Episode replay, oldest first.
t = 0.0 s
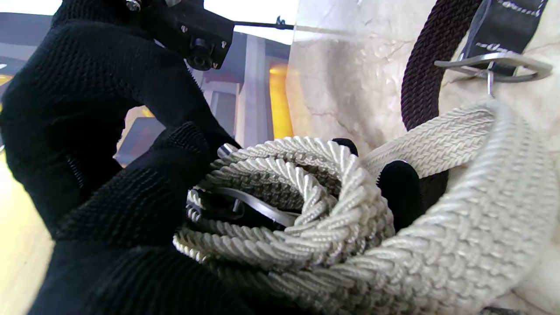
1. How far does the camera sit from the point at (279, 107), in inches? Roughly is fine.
31 in.
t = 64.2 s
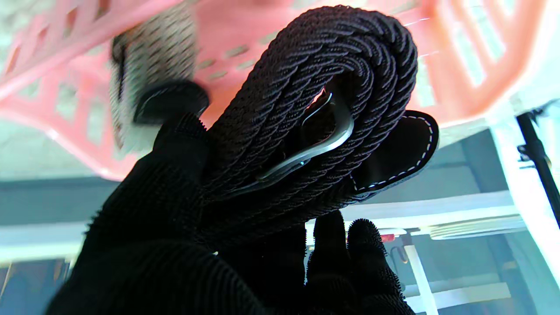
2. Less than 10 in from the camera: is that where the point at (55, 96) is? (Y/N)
Y.
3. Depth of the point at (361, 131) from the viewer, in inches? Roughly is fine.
3 in.
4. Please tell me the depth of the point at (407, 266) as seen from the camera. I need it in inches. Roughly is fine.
17 in.
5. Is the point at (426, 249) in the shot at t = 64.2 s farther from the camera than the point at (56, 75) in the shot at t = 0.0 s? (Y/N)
Y.
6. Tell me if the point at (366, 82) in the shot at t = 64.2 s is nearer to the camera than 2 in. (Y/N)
N.
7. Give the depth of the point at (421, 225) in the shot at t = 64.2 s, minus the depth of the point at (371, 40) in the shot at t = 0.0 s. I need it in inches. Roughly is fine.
7 in.
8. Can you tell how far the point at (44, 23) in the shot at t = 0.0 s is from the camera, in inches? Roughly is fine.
32 in.
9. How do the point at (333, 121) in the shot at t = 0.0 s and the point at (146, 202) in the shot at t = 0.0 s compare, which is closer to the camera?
The point at (146, 202) in the shot at t = 0.0 s.
